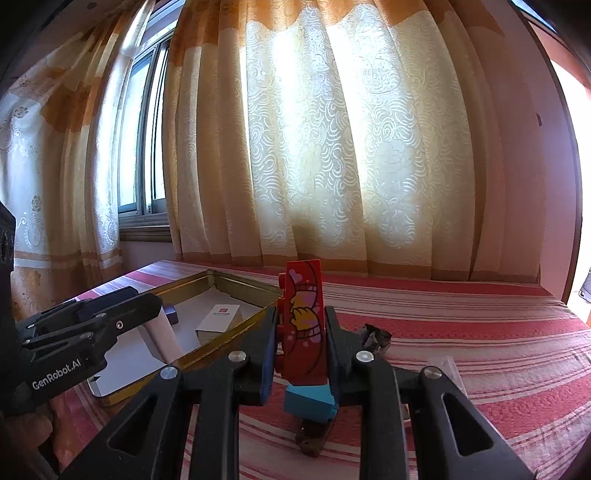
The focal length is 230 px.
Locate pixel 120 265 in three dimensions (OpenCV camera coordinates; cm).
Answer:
(-81.5, 5.0, 80.1)

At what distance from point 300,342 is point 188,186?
1.959 feet

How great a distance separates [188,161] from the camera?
0.53 m

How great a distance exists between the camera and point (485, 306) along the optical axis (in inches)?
12.26

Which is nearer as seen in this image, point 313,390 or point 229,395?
point 229,395

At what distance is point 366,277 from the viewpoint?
49.6cm

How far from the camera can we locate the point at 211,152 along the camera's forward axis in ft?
1.68

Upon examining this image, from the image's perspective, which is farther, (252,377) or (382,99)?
(382,99)

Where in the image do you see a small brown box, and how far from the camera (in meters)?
(312,434), 0.136 meters

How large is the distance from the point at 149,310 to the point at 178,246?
23.70 inches

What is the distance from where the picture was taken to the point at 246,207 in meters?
0.53

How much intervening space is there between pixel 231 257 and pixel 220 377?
0.55 metres

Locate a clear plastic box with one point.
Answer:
(449, 369)

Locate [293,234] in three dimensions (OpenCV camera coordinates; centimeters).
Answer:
(-1.1, -4.9, 54.1)

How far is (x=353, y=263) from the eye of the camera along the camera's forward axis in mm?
500

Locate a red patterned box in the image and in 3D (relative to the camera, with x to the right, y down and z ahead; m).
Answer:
(304, 325), at (0.003, 0.032, 0.100)

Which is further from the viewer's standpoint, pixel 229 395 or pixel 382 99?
pixel 382 99

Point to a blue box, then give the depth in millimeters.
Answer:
[310, 401], 143 millimeters

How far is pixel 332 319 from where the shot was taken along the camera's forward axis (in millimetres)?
103

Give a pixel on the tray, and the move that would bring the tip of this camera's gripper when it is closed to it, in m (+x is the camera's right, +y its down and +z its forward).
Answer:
[222,336], offset (-0.079, 0.047, 0.084)

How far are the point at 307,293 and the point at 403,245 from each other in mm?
411

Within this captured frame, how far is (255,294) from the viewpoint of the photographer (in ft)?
1.20
